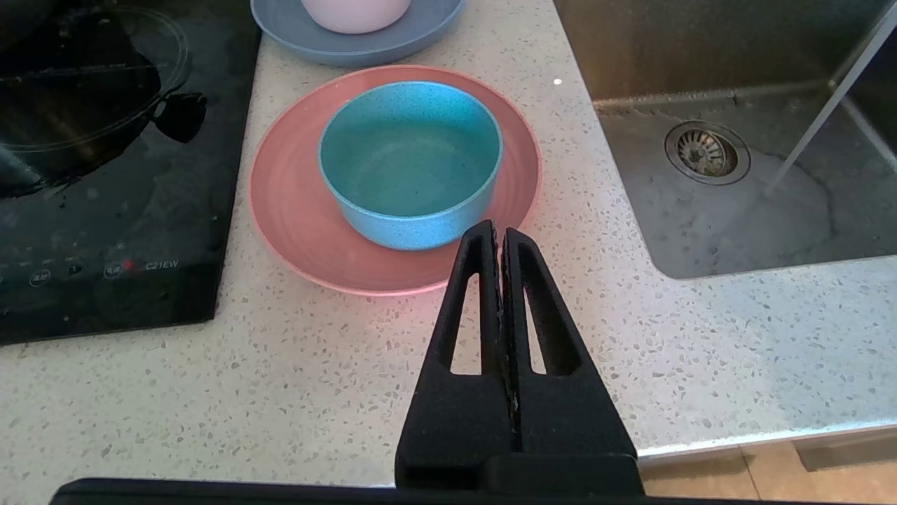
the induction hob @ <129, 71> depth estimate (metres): 0.400
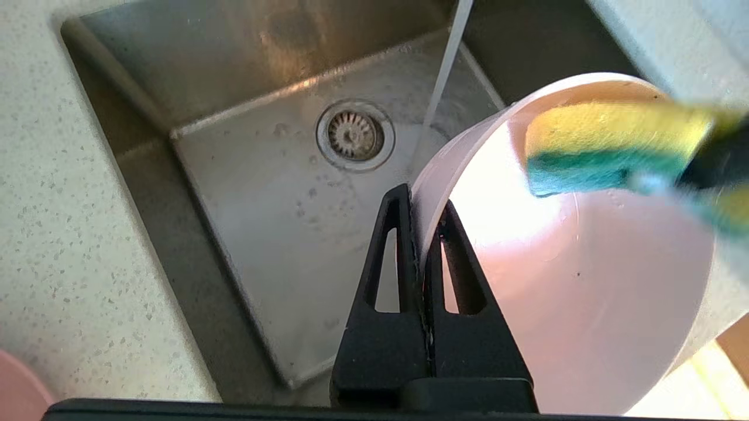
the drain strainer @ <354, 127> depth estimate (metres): 0.546
